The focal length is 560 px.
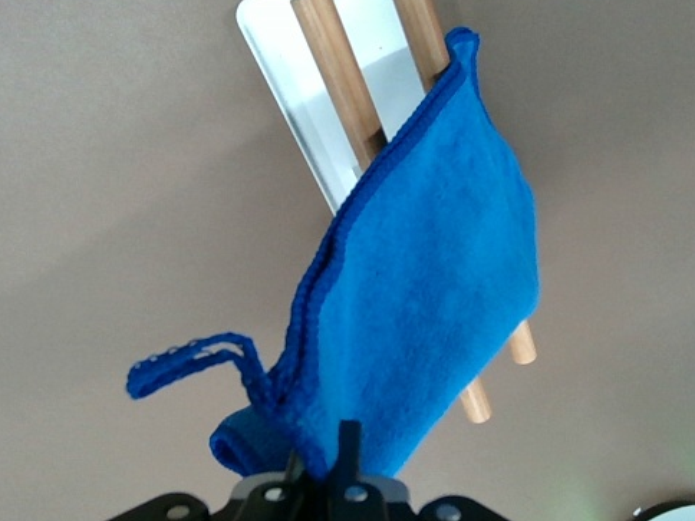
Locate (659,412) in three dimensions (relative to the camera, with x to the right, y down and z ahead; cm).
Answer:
(29.9, 14.6, 52.0)

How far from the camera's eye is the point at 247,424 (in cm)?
14.6

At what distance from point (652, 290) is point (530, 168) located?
0.546 ft

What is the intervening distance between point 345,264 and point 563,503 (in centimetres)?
51.7

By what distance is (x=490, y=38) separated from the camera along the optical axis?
342 mm

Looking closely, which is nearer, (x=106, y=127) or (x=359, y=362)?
(x=359, y=362)

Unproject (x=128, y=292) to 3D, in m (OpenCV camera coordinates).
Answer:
(-0.150, 0.022, 0.385)

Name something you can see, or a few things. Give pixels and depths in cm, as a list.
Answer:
- towel (431, 286): 19.1 cm
- rods (330, 58): 20.9 cm
- tray (277, 58): 32.5 cm

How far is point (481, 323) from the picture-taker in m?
0.212

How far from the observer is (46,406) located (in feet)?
1.367

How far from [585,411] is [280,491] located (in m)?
0.457

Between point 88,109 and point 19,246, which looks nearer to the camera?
point 88,109

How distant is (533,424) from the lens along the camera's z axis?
0.501m

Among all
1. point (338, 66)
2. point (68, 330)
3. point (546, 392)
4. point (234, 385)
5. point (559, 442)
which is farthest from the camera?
point (559, 442)

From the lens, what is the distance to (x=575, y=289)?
439 millimetres

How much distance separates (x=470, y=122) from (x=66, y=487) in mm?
434

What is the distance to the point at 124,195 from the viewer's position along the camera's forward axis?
0.355 metres

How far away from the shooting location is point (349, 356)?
161 millimetres
